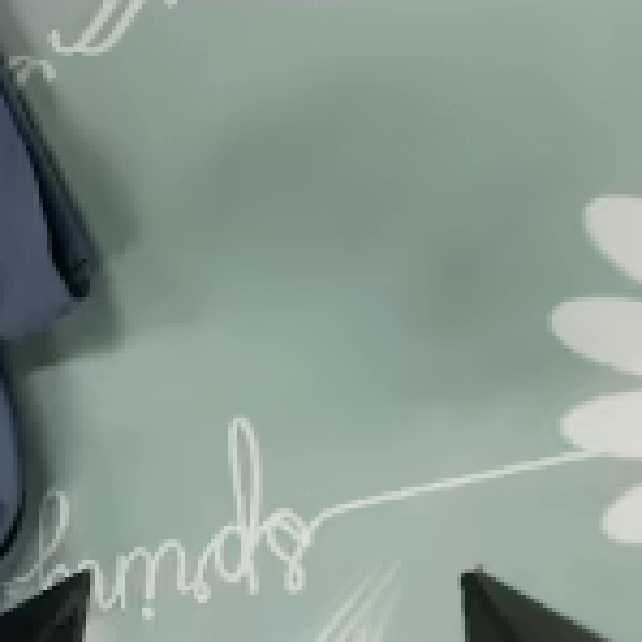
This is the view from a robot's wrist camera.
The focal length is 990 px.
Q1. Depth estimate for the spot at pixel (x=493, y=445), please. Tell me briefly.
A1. About 205mm.

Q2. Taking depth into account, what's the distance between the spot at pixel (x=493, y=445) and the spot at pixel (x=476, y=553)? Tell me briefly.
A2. Somewhere around 25mm.

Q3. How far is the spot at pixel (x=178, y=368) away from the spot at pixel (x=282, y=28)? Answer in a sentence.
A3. It comes to 80mm.

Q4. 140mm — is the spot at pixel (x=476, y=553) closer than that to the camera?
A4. no

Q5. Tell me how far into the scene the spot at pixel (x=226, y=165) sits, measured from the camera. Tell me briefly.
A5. 215mm or so.

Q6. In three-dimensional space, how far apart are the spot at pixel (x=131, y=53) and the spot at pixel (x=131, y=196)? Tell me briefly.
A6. 31mm

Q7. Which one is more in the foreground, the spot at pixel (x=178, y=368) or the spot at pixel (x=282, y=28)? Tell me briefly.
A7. Going with the spot at pixel (x=282, y=28).

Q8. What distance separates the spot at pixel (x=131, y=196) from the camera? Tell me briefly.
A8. About 227mm.

